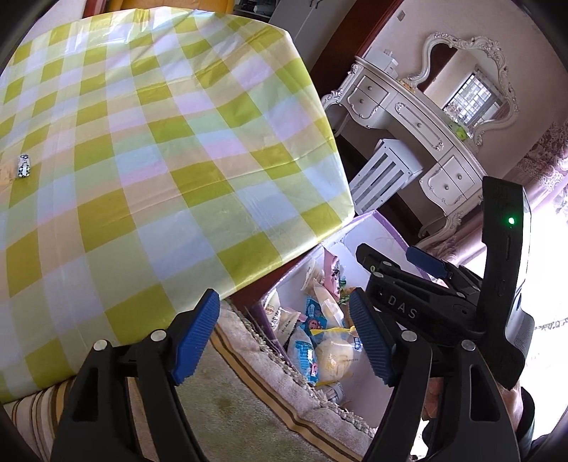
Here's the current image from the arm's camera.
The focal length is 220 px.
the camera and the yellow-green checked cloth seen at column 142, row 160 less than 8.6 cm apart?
No.
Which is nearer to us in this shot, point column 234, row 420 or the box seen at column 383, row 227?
point column 234, row 420
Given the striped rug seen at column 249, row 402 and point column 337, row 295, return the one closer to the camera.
striped rug seen at column 249, row 402
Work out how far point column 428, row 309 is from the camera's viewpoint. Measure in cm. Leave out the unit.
9.8
